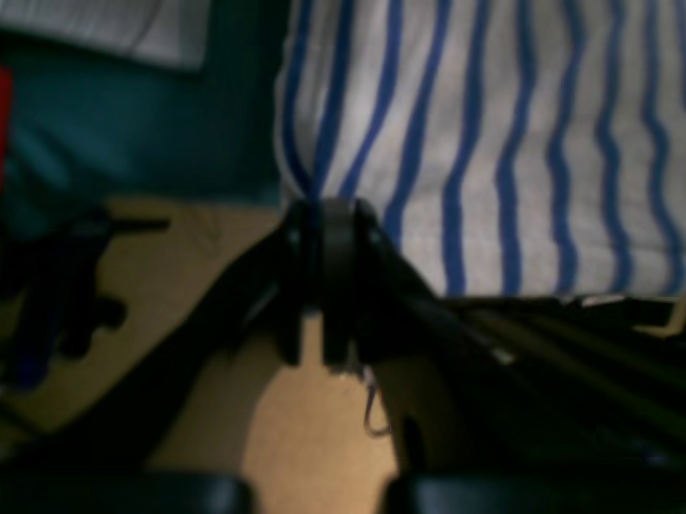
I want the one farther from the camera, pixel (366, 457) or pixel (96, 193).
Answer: pixel (366, 457)
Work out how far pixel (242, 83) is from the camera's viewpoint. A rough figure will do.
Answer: 172 millimetres
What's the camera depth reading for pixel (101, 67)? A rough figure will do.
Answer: 167 millimetres
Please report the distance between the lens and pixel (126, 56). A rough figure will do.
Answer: 168 millimetres
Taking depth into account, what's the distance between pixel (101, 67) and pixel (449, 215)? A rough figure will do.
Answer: 166 millimetres
